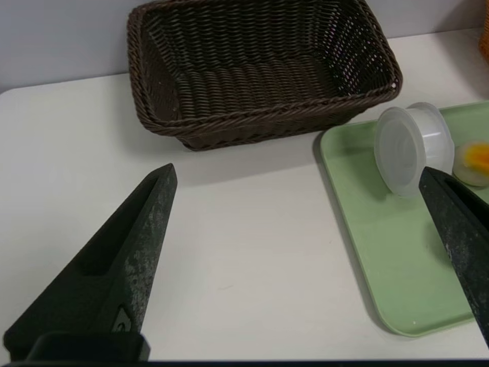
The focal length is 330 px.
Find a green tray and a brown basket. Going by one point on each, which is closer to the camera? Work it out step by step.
Green tray: pixel (420, 301), depth ≈ 35.8 cm
Brown basket: pixel (254, 70), depth ≈ 48.9 cm
Compare the depths: 35.8 < 48.9
Closer to the camera: green tray
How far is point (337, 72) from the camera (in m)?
0.48
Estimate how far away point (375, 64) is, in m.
0.40
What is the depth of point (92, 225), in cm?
38.7
